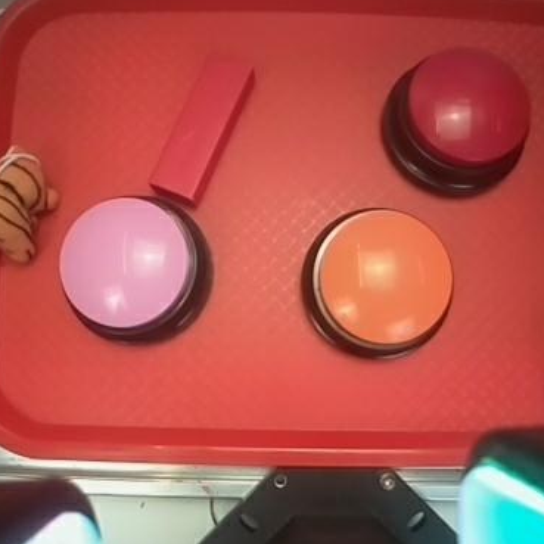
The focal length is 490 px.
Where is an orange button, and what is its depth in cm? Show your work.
Location: (381, 276)
Edges: (302, 283), (453, 283)
Span in pixels = 453 - 302 = 151 px
True span ~ 7.9 cm
Distance = focal length * true span / span in pixels = 490 * 7.9 / 151 = 25.6 cm
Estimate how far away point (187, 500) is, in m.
0.279
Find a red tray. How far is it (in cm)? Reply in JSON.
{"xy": [282, 398], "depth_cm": 28.3}
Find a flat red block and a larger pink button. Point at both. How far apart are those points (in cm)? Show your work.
Flat red block: at (204, 126), depth ~ 27.8 cm
Larger pink button: at (130, 264), depth ~ 25.2 cm
Offset in the image plane ~ 9.0 cm
Depth offset = 27.8 - 25.2 = 2.6 cm
Straight-line distance = sqrt(offset in the image plane**2 + depth offset**2) = sqrt(9.0**2 + 2.6**2) = 9.4 cm
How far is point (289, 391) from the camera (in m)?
0.283
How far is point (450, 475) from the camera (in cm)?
28.0
